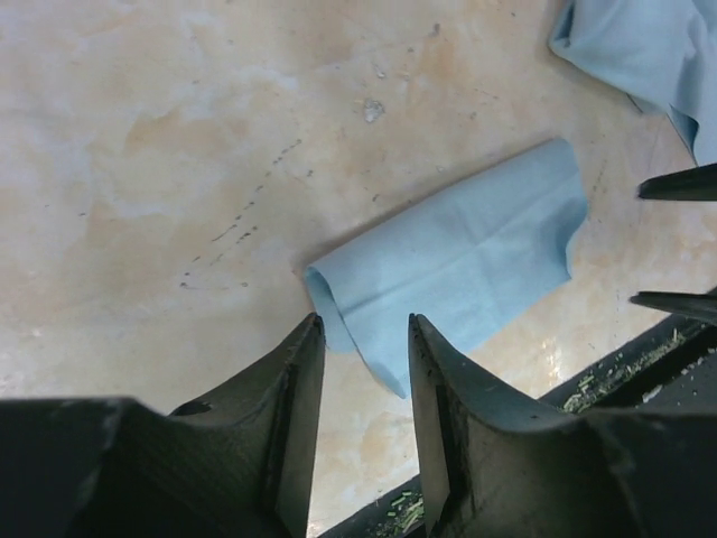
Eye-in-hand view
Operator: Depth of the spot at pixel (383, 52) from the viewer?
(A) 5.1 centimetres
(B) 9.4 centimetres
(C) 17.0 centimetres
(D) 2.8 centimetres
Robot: C
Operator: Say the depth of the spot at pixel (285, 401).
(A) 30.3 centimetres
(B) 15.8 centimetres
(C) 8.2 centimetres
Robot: C
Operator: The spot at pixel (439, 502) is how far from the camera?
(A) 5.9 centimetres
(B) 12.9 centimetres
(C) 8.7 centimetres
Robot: C
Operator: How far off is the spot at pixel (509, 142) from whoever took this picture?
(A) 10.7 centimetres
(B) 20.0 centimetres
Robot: B
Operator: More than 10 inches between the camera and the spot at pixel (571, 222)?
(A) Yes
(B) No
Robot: B
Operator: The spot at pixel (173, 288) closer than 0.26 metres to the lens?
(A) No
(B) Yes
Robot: B
